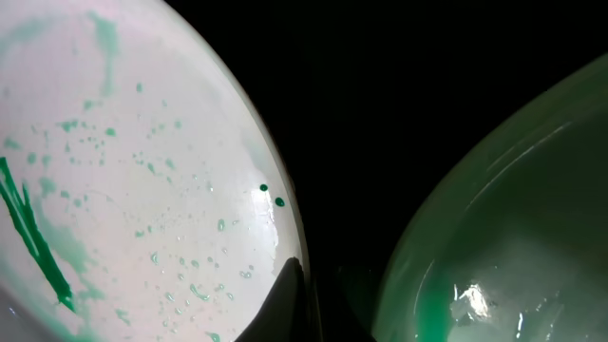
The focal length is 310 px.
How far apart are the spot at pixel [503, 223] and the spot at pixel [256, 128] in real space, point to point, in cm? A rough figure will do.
8 centimeters.

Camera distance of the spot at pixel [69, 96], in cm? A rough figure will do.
11 centimeters.

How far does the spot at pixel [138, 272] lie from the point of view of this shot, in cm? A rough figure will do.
13 centimeters.

